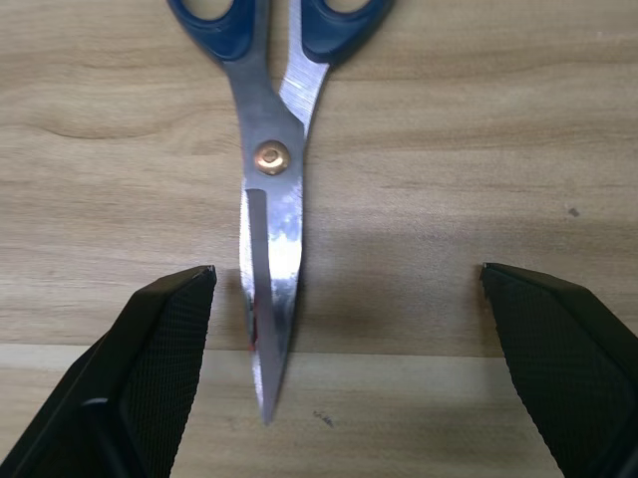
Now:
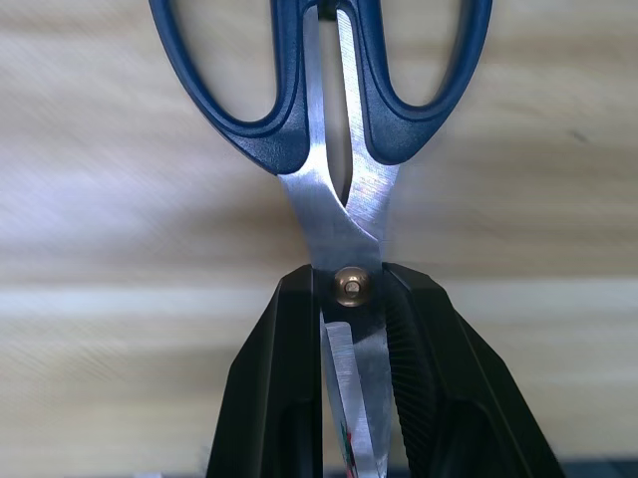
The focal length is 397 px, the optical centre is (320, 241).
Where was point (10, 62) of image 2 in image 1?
[96, 157]
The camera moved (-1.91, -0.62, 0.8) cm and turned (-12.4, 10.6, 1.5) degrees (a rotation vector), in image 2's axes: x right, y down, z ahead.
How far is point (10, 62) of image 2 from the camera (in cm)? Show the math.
Match in image 1: (96, 157)
Lens distortion: small
With the camera's turn undone = (96, 157) rotated by (12.4, -10.6, -1.5) degrees = (-42, 50)
Parallax in x = -42 − 10 = -52 px
Pixels from centre = -42 − 320 = -362 px
Depth = (focal length × move right − pixels from centre × move ahead) / parallax = (397 × (-1.91) − (-362) × 0.8) / (-52) = (-758.27 − (-289.6)) / (-52) = -468.67 / (-52) = 9.0 cm
